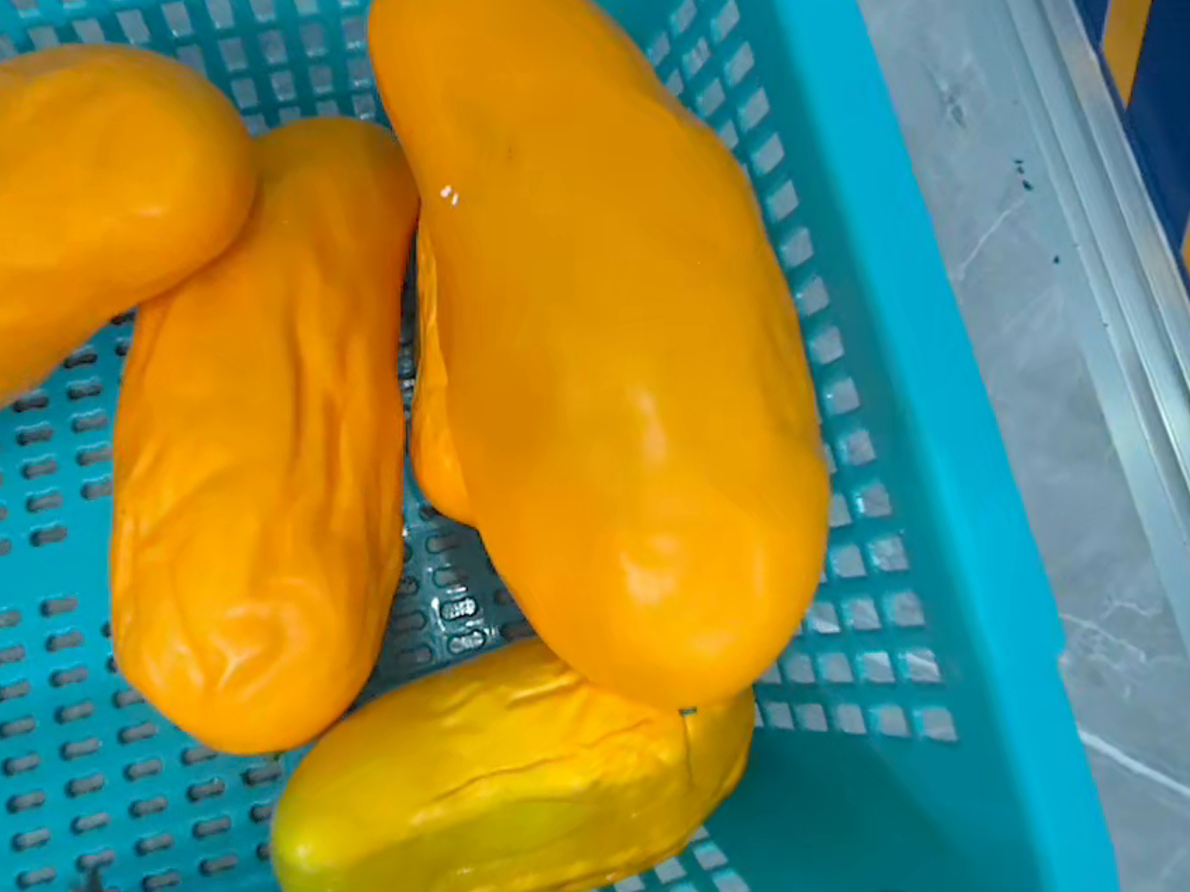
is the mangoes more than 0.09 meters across nope
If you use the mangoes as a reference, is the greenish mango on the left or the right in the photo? right
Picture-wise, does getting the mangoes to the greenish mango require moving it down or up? down
